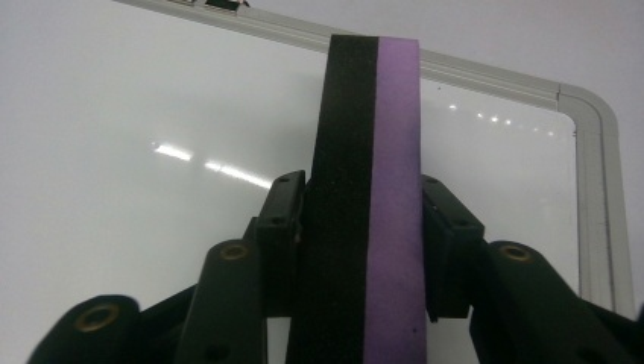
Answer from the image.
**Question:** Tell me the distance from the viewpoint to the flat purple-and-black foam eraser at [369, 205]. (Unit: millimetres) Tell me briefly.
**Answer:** Somewhere near 83 mm.

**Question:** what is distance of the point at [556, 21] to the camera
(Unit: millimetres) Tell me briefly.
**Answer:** 195 mm, roughly.

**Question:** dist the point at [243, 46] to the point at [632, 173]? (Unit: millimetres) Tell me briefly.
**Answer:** 195 mm or so.

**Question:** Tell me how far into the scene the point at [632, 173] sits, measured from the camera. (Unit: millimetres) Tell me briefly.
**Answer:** 151 mm from the camera.

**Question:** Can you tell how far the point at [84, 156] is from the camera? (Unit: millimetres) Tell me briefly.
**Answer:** 141 mm or so.

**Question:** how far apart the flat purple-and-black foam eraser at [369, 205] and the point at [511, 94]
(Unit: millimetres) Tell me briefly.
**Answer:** Close to 121 mm.

